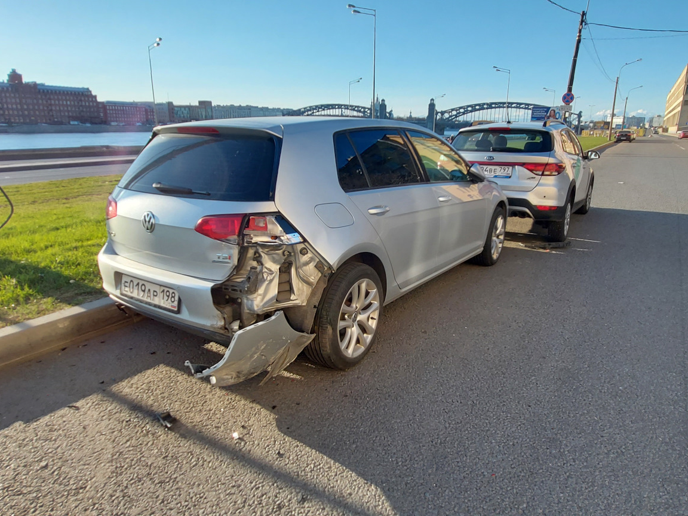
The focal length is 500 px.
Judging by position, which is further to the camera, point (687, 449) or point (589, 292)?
point (589, 292)

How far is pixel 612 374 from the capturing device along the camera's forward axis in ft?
10.3

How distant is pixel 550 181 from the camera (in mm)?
6256

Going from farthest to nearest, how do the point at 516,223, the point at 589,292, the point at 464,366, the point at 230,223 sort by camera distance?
the point at 516,223
the point at 589,292
the point at 464,366
the point at 230,223

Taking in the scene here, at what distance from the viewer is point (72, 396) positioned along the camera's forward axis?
117 inches

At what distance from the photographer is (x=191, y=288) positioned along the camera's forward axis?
276 centimetres

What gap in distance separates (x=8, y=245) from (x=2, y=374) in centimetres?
270

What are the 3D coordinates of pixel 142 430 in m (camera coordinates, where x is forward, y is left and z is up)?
(2.65, 1.06, -0.91)

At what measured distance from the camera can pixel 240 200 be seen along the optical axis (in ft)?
8.94

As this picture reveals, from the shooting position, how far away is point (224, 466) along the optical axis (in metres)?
2.38

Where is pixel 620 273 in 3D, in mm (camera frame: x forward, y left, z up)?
(5317, -2989, -165)

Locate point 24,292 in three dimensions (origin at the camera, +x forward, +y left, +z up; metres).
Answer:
(4.02, 2.53, -0.27)

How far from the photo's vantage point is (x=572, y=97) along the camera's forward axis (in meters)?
22.6

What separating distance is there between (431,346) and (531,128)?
4.27 metres

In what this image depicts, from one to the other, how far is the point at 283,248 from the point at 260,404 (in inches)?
37.1

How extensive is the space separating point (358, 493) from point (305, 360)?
1326 millimetres

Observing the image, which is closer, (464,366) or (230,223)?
(230,223)

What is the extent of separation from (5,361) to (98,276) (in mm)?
1289

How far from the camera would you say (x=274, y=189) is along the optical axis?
274 centimetres

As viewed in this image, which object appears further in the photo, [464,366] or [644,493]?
[464,366]

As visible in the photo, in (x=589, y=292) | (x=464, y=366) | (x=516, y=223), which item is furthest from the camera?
(x=516, y=223)

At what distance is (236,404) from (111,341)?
4.40 ft

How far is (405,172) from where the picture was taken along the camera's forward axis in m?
3.84
